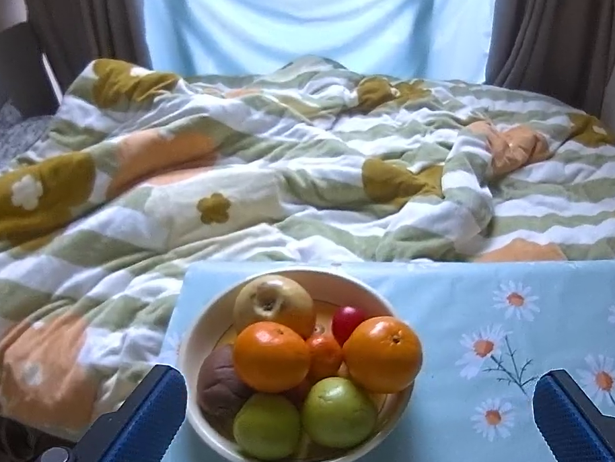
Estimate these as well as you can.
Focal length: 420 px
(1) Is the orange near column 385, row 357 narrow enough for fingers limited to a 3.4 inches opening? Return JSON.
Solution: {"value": true}
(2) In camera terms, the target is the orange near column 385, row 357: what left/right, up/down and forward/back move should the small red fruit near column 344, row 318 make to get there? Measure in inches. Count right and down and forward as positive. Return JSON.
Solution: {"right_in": 1.3, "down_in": 0.7, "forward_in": -3.0}
